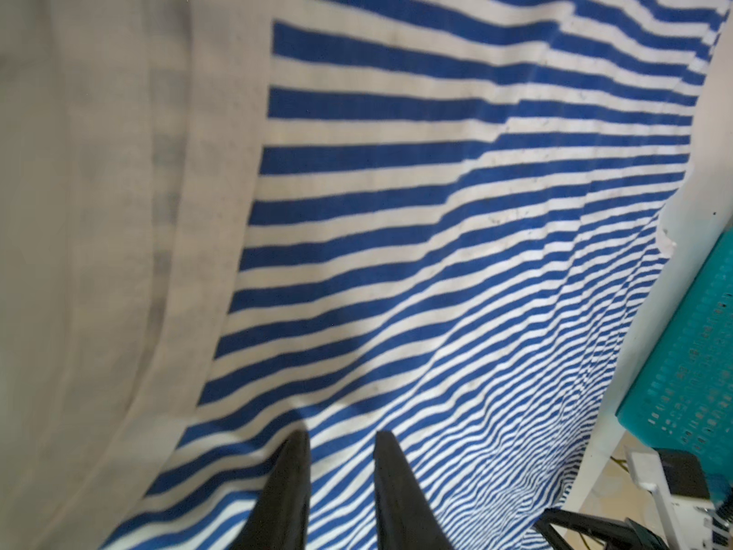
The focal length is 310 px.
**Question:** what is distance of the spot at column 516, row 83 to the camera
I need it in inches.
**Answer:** 3.5

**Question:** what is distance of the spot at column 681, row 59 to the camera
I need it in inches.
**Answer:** 6.0

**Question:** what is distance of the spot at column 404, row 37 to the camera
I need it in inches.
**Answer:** 2.6

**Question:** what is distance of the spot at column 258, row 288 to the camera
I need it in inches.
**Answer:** 2.9

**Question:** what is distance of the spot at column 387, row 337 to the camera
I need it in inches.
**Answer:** 4.1

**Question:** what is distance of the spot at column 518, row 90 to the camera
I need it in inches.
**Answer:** 3.6

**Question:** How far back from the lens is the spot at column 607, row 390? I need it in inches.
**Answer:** 14.0

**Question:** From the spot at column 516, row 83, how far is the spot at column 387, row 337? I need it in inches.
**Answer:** 3.1

